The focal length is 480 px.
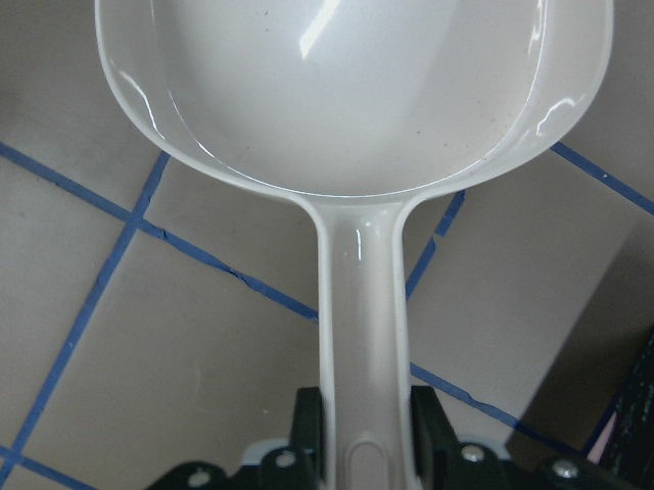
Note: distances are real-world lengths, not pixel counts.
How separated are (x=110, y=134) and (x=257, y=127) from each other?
0.660ft

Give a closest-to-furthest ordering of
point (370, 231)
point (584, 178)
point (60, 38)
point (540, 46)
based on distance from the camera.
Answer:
point (370, 231)
point (540, 46)
point (60, 38)
point (584, 178)

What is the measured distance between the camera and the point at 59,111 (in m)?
0.37

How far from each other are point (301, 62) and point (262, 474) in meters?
0.20

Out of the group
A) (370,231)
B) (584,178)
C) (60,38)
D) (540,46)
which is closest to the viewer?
(370,231)

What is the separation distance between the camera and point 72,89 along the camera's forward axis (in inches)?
14.66

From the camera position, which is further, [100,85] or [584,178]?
[584,178]

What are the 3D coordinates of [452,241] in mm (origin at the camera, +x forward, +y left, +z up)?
(407, -105, 3)

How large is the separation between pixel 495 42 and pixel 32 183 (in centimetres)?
35.5

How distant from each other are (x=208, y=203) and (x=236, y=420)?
0.624 ft

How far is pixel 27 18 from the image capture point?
364 millimetres

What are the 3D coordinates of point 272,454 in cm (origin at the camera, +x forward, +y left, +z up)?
(11.4, 1.4, -5.0)

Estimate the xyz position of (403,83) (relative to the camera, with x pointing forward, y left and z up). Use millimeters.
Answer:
(243, -38, 83)

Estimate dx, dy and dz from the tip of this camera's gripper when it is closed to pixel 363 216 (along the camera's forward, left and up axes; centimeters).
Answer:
(1.5, -0.1, 6.8)

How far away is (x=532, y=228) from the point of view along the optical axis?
1.347ft

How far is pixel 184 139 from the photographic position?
0.715ft

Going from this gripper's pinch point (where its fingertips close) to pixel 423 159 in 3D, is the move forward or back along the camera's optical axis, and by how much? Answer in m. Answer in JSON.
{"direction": "forward", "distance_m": 0.077}

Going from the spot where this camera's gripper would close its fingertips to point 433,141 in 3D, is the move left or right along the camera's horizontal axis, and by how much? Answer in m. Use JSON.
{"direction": "right", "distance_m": 0.041}

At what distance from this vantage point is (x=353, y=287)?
165mm

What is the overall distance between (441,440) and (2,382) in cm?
41.7

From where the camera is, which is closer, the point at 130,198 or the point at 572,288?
the point at 130,198

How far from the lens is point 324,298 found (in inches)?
6.38

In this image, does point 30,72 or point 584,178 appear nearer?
point 30,72

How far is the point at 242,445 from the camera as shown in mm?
419

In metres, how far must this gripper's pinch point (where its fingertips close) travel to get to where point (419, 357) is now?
0.27

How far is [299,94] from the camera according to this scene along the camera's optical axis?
241 mm

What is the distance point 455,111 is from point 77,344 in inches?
13.83
